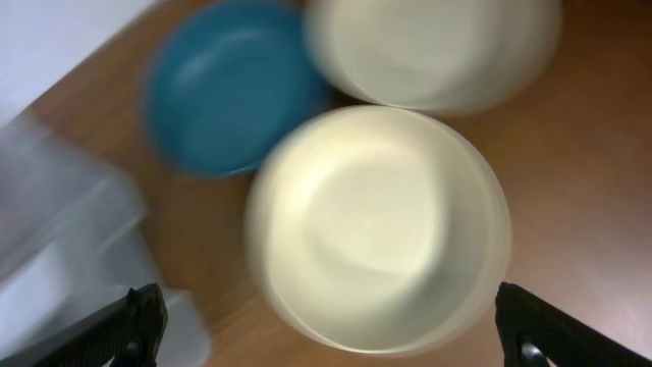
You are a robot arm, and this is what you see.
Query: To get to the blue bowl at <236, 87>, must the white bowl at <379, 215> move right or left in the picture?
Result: Left.
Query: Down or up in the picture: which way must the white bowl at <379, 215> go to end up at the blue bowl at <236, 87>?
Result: Up.
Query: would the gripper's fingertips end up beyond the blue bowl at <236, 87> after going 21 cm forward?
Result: No.
